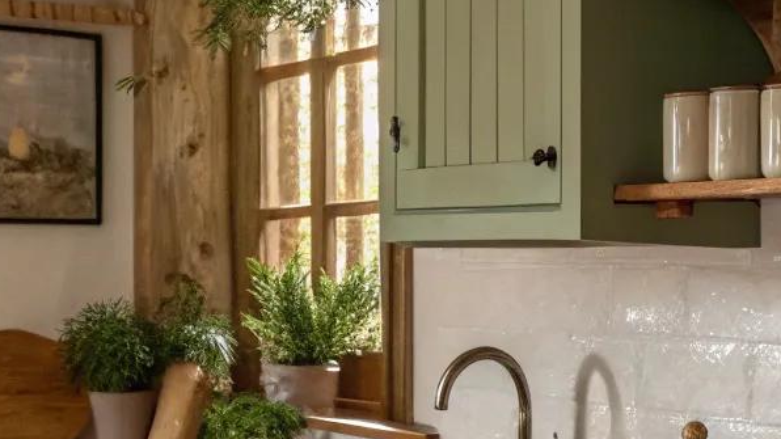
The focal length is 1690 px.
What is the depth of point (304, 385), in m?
3.576
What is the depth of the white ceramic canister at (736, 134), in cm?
219.9
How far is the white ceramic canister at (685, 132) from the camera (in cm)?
226.2
